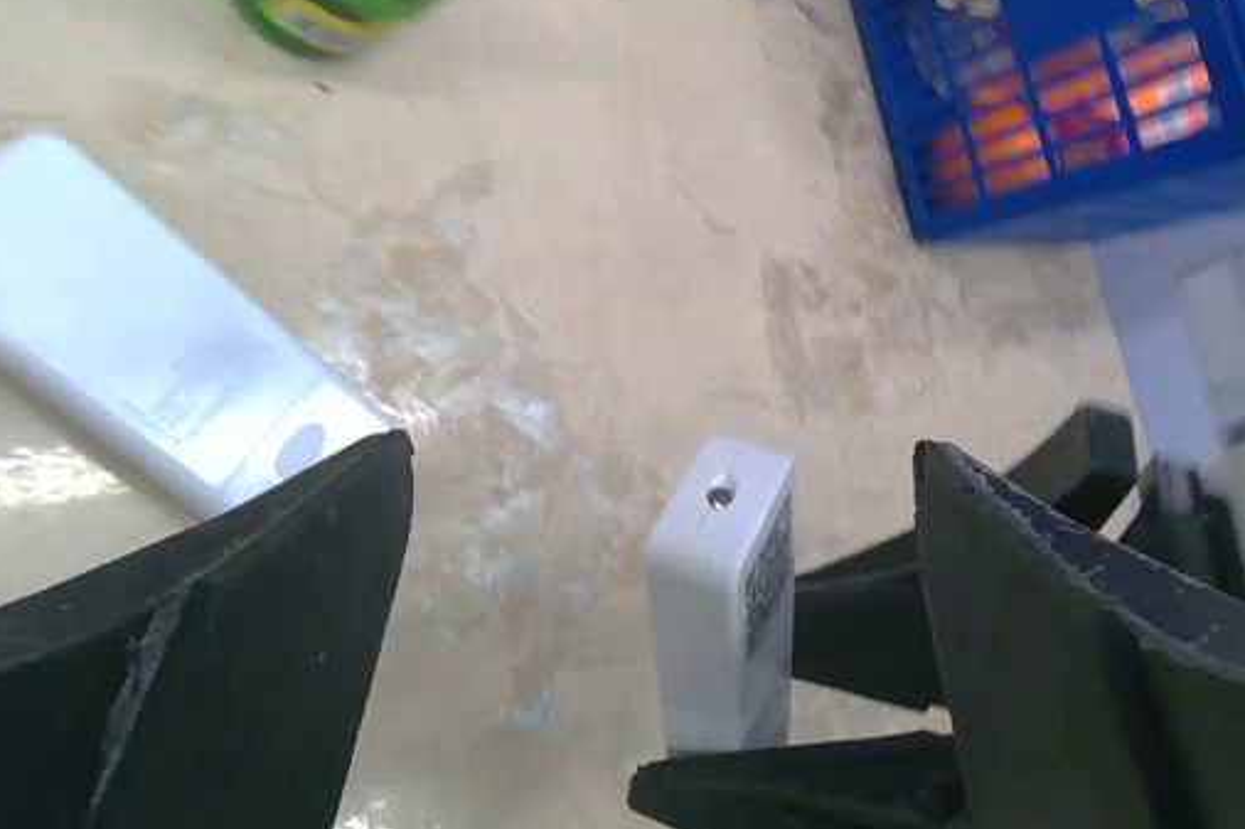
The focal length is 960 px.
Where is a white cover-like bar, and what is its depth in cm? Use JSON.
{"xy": [134, 323], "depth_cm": 25.2}
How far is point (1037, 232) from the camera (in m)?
0.579
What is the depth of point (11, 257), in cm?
23.7
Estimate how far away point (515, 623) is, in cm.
32.4
